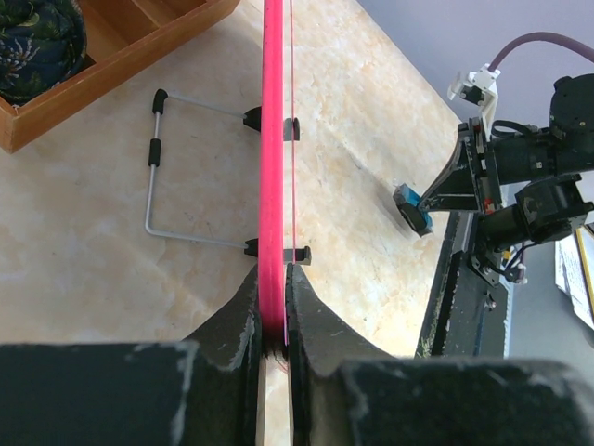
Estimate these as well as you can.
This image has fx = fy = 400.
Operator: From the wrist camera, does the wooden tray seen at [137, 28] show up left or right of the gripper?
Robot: left
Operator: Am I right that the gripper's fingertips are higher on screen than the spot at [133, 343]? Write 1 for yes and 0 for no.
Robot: 1
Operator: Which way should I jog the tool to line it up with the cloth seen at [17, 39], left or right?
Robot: left
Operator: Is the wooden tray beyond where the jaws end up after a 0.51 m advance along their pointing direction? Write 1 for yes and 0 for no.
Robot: 0
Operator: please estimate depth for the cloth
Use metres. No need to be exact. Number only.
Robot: 0.28
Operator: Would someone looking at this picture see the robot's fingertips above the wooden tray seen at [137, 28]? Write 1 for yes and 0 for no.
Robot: 0
